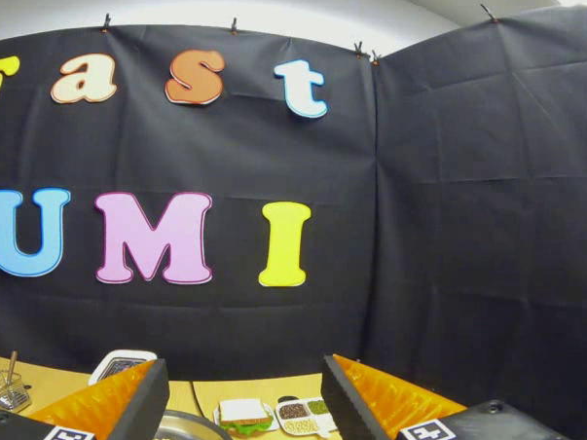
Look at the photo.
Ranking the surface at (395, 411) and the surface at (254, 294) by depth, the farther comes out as the surface at (254, 294).
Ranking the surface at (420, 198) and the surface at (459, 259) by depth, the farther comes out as the surface at (420, 198).
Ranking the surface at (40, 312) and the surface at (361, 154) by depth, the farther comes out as the surface at (361, 154).
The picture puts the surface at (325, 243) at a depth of 107 cm.
